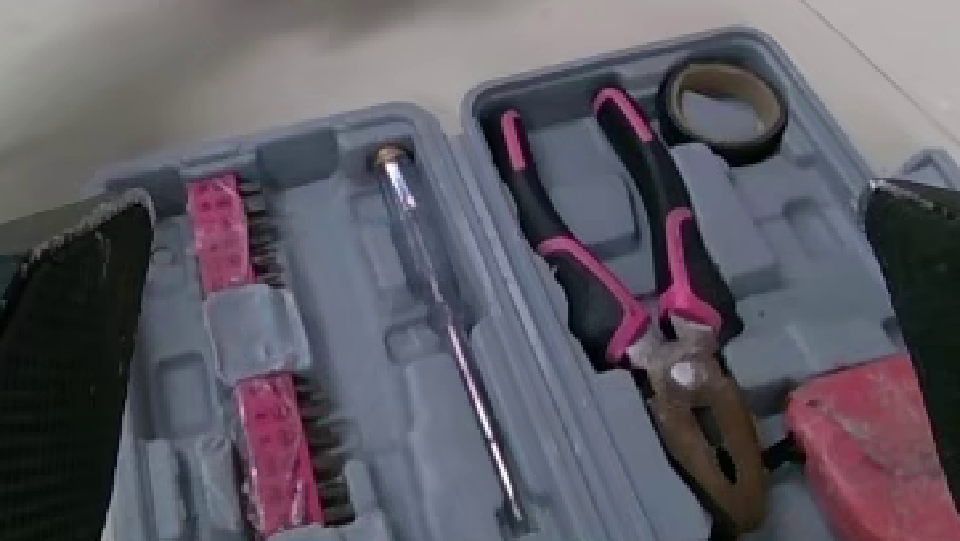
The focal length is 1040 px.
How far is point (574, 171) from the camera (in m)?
0.350
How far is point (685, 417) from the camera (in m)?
0.285
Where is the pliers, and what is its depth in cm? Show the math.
Pixel: (669, 340)
Edges: (583, 342), (722, 276)
Span in the image = √((722 - 583)² + (342 - 276)²) = 154 px
True span ≈ 4.8 cm
Depth = focal length · true span / span in the image = 1040 · 4.8 / 154 = 32.4 cm
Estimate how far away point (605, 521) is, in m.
0.265
